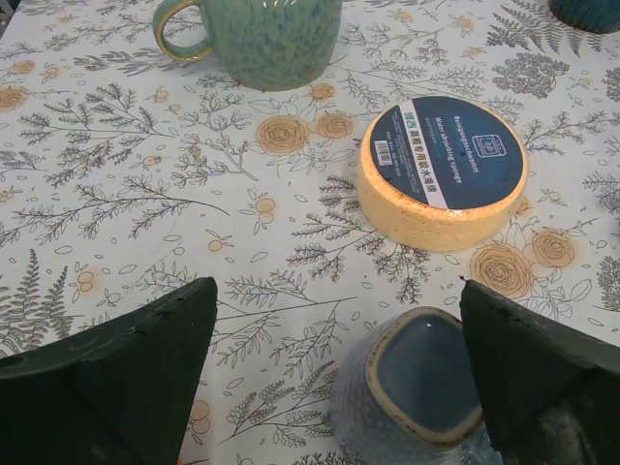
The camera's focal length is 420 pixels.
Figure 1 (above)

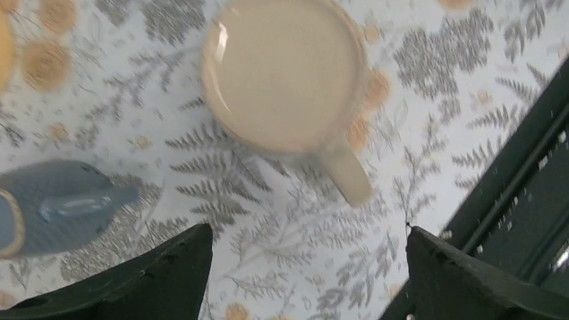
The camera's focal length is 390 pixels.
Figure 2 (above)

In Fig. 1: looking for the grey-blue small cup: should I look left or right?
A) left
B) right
B
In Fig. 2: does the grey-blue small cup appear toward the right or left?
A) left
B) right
A
